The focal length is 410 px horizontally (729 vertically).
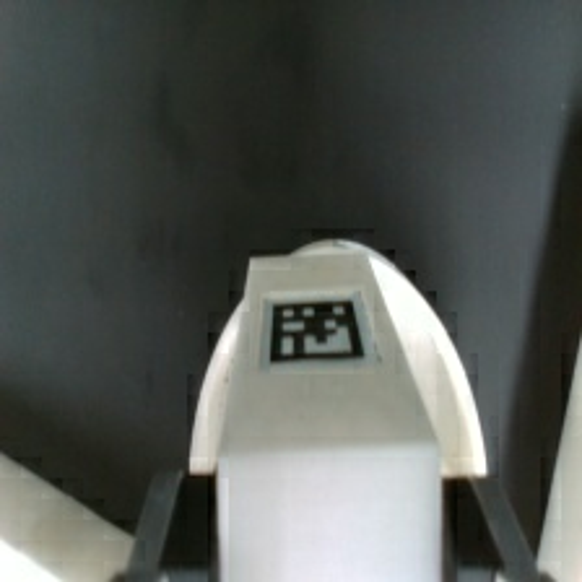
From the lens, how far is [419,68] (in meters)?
0.154

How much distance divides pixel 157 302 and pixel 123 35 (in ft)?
0.216

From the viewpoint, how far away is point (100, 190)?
184mm

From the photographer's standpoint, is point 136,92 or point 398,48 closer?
point 398,48

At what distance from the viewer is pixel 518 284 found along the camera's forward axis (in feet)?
0.503

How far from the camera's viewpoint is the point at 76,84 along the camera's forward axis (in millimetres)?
182

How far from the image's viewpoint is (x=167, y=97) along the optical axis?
0.174m

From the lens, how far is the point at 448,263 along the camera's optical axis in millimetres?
158

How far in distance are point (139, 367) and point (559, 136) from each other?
178mm

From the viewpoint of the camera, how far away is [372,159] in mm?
160

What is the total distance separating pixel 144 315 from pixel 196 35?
0.072 metres

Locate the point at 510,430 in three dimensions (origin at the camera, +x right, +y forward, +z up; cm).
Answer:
(8.3, 15.8, -3.1)

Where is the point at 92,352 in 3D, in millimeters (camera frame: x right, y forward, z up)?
(-94, 191, -17)

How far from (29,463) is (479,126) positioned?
22.0 cm

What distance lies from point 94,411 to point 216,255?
7.5 centimetres

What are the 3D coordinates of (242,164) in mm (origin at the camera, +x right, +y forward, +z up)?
(-22, 170, 28)

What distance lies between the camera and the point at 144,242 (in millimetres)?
181

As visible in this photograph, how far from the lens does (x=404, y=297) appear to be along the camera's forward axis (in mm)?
122

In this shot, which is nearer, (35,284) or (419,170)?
(419,170)

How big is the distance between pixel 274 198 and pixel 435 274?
0.216ft

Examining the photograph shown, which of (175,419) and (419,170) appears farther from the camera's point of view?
(175,419)
